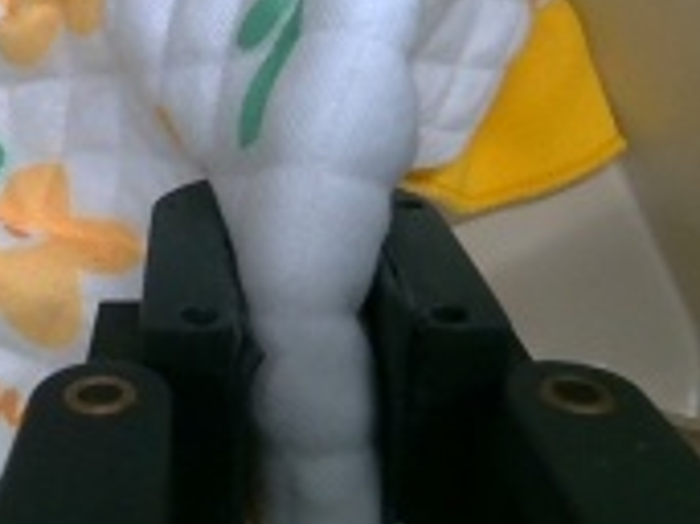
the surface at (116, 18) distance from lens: 8.2 centimetres.
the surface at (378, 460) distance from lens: 8.3 centimetres.
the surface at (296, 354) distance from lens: 7.9 centimetres.
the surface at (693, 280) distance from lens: 18.5 centimetres.
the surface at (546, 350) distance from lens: 18.6 centimetres.
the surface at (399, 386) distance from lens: 8.0 centimetres.
